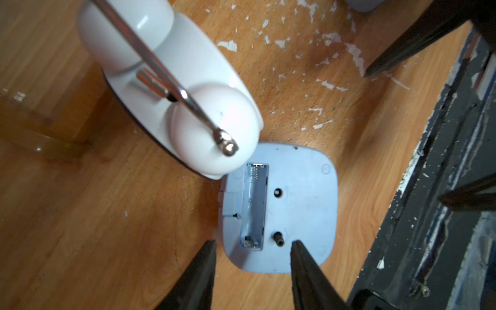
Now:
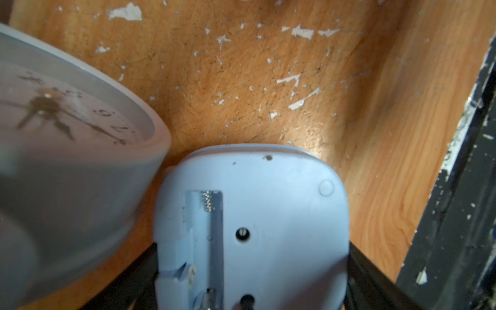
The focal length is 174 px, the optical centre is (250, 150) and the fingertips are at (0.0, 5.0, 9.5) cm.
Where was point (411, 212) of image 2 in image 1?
[378, 214]
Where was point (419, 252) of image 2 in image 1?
[381, 244]
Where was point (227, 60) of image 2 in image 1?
[281, 88]
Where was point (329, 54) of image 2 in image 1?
[340, 101]
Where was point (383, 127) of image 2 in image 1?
[366, 153]
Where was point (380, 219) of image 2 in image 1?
[359, 214]
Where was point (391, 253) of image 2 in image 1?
[363, 240]
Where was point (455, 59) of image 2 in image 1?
[409, 123]
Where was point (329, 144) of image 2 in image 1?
[334, 156]
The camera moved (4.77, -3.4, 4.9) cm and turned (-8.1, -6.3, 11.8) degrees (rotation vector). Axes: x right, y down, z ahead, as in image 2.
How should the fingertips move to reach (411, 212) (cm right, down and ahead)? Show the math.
In image 1: (378, 214)
Lens distortion: small
Corrected for the turn = (378, 214) rotated by (8.1, 6.3, -11.8) degrees = (414, 161)
Disparity in y = 161 - 212 = -51 px
Pixels from centre = 161 - 150 = 11 px
Depth = (focal length · move down - pixels from centre · move ahead) / disparity = (174 · (-3.4) - 11 · 4.9) / (-51) = (-591.6 - 53.9) / (-51) = -645.5 / (-51) = 12.7 cm
Right of the camera ≈ 11.7 cm
Down from the camera ≈ 4.3 cm
Offset = (right, down, depth) - fingertips = (11.7, 4.3, 12.7) - (0.0, 5.0, 9.5) = (11.7, -0.7, 3.2) cm
Between the fingers? no
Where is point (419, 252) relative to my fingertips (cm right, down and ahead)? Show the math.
In image 1: (381, 244)
Lens distortion: small
Corrected for the turn = (381, 244) rotated by (8.1, 6.3, -11.8) degrees = (420, 191)
Disparity in y = 191 - 252 = -61 px
Pixels from centre = 191 - 150 = 41 px
Depth = (focal length · move down - pixels from centre · move ahead) / disparity = (174 · (-3.4) - 41 · 4.9) / (-61) = (-591.6 - 200.9) / (-61) = -792.5 / (-61) = 13.0 cm
Right of the camera ≈ 12.7 cm
Down from the camera ≈ 7.2 cm
Offset = (right, down, depth) - fingertips = (12.7, 7.2, 13.0) - (0.0, 5.0, 9.5) = (12.7, 2.2, 3.5) cm
Between the fingers? no
